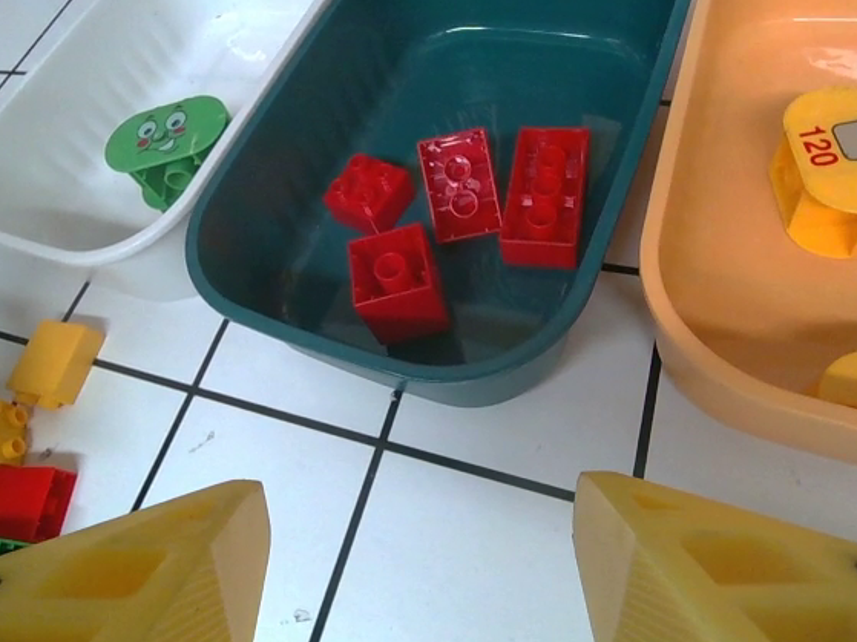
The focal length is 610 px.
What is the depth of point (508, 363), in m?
0.19
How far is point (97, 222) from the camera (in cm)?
35.9
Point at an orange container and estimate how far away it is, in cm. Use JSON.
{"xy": [712, 190], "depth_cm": 26.8}
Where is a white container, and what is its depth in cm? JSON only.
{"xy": [221, 22], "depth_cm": 41.9}
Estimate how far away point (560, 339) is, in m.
0.19
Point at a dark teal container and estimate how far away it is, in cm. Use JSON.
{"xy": [589, 6], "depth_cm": 31.4}
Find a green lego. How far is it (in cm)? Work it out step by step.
Location: (167, 144)
Opposite edges: (131, 179), (214, 96)
Span in the image = √((214 - 131)² + (179 - 96)²) = 117 px
Physical span ≈ 5.5 cm
Distance = focal length · physical span / span in the image = 610 · 5.5 / 117 = 28.7 cm
